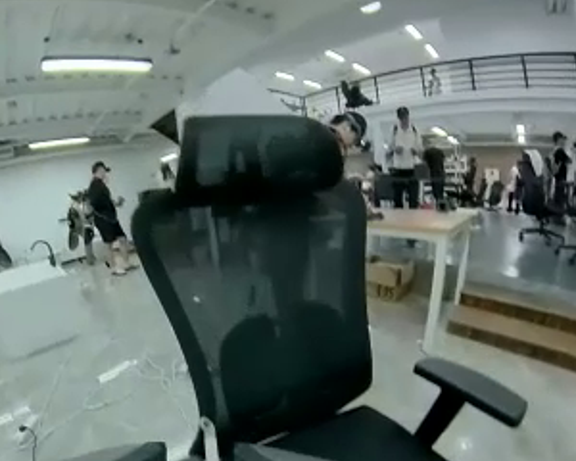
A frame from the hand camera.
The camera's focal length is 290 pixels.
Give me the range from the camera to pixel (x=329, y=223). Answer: 0.68 meters.
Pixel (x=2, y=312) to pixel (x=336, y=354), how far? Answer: 2.50 meters.
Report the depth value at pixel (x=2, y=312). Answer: 1.51 meters.
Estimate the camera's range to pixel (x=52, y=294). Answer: 1.85 meters.
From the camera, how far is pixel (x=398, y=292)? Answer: 2.57 meters.
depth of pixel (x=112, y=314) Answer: 2.44 meters.
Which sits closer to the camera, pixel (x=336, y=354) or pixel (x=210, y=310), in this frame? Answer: Pixel (x=210, y=310).
